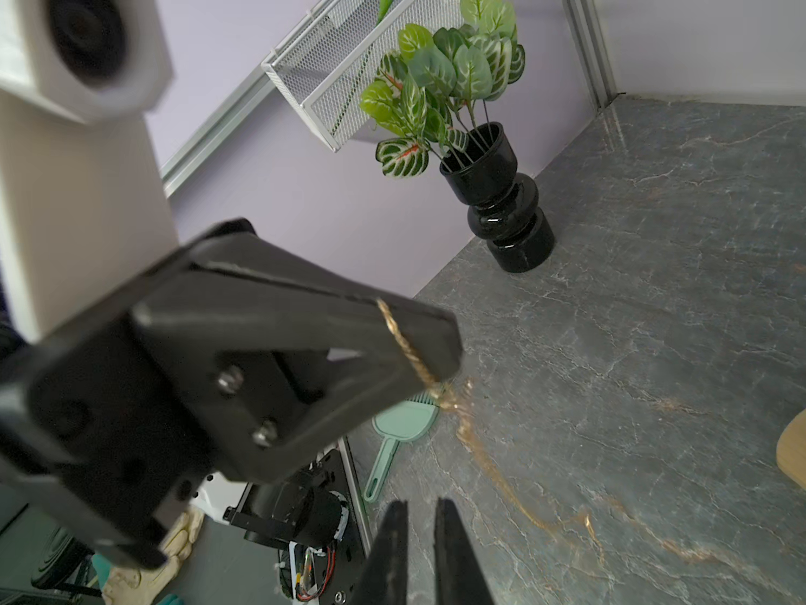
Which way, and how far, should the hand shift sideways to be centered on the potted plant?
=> Right by 3.5 cm.
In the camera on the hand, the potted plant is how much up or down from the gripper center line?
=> Up by 13.5 cm.
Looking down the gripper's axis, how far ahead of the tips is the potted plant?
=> 40.4 cm.
